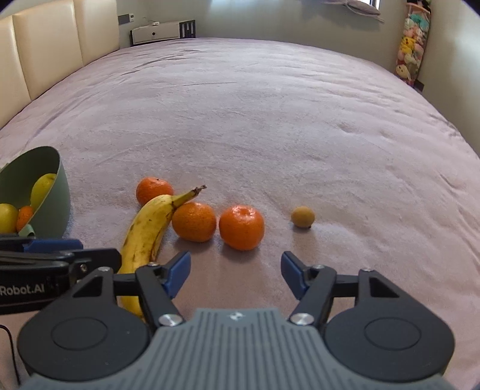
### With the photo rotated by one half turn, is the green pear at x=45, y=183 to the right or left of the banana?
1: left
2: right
2

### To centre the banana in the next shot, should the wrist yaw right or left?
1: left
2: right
1

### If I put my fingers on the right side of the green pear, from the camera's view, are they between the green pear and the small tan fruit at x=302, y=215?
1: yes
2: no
1

